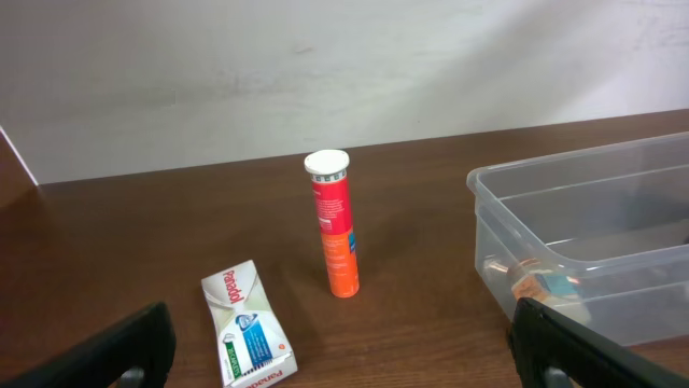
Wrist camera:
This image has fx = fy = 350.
For the fingertips to be even with the white cap @ (326, 162), the arm must advance 18 centimetres.
In the photo, the white cap @ (326, 162) is found to the left of the gripper.
